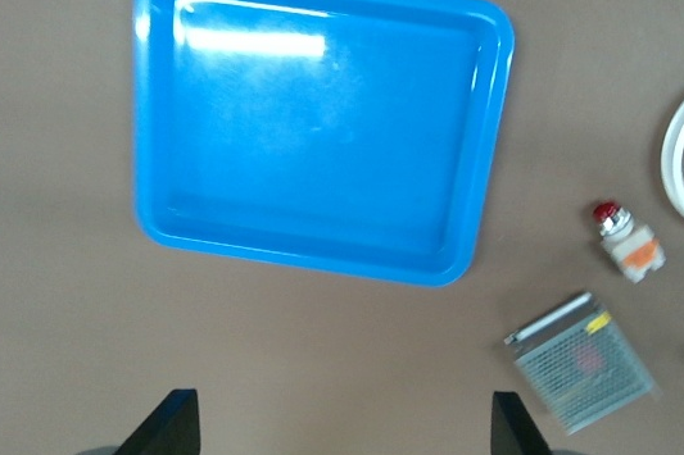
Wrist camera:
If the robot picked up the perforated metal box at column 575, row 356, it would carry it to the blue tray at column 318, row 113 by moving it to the left in the frame.
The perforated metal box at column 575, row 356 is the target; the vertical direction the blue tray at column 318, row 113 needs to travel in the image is down.
